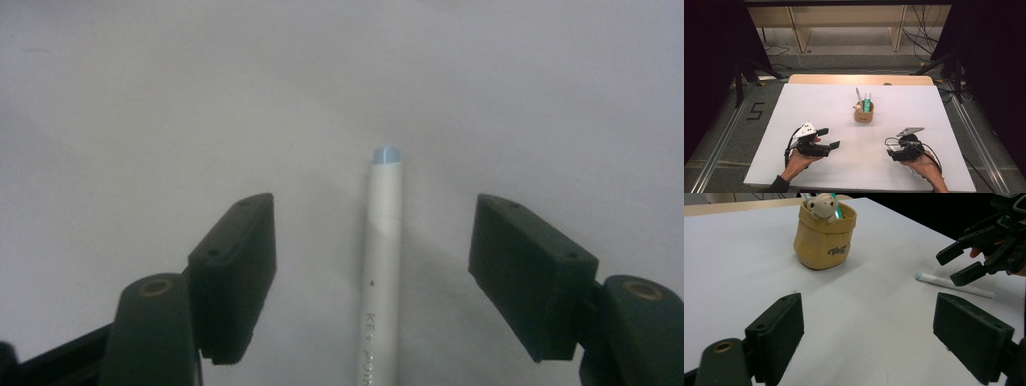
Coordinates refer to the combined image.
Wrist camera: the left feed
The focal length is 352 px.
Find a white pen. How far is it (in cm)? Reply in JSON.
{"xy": [379, 272], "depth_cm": 12.1}
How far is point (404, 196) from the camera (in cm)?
13.9
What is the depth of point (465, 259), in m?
0.130
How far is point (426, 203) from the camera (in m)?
0.138
